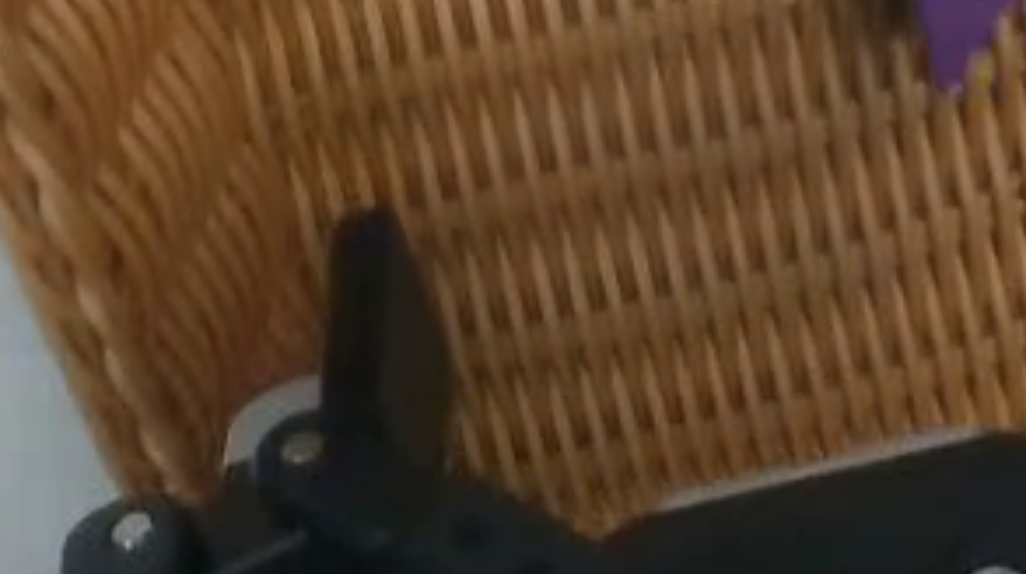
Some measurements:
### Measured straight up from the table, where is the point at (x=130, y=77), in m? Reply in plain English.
Relative to the table, the height of the point at (x=130, y=77) is 0.042 metres.

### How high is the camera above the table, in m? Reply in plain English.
The camera is 0.330 metres above the table.

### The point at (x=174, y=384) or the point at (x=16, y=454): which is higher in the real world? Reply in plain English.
Of the point at (x=174, y=384) and the point at (x=16, y=454), the point at (x=174, y=384) is higher.

